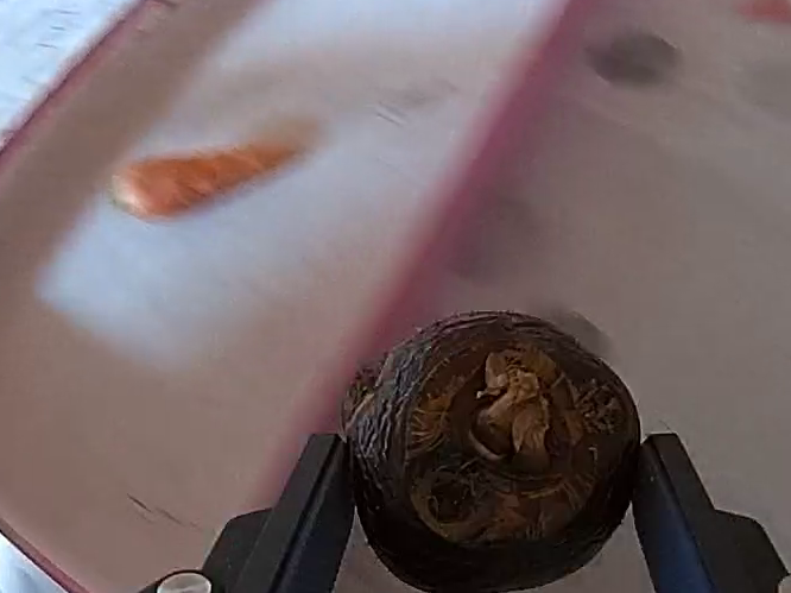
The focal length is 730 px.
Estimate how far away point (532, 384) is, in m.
0.108
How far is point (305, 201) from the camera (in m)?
0.229
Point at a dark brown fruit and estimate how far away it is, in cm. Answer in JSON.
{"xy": [493, 464], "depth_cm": 10.2}
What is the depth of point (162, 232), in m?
0.232
